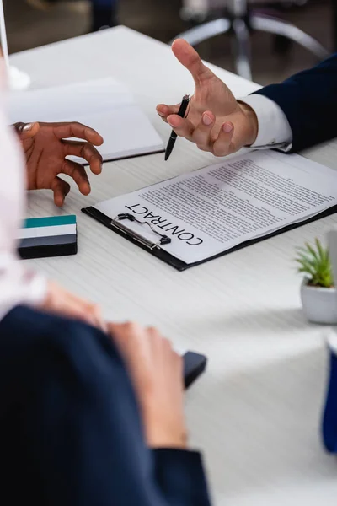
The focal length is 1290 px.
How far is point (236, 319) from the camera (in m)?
1.946
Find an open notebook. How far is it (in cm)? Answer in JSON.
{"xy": [92, 113], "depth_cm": 257.5}
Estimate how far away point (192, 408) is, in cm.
179.1
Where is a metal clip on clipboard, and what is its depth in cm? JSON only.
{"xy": [136, 235], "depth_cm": 214.3}
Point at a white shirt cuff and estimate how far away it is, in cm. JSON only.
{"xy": [270, 124], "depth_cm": 244.5}
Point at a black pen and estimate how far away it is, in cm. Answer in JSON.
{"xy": [173, 134], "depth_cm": 238.5}
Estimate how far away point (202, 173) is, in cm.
235.0
